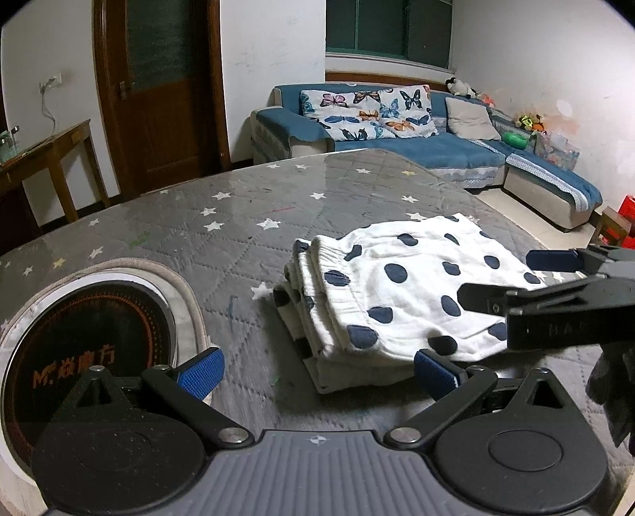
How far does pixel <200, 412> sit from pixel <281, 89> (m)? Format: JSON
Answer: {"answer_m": 2.16}
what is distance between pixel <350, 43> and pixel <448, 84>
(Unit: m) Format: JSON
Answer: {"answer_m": 1.09}
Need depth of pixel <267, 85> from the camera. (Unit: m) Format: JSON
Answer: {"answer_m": 1.76}
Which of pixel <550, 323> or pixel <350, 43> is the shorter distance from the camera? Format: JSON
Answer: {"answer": "pixel <550, 323>"}
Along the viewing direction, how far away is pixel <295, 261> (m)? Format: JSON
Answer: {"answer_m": 0.24}
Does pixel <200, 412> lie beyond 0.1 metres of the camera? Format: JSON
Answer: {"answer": false}
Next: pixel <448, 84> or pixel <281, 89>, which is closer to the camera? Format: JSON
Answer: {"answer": "pixel <281, 89>"}
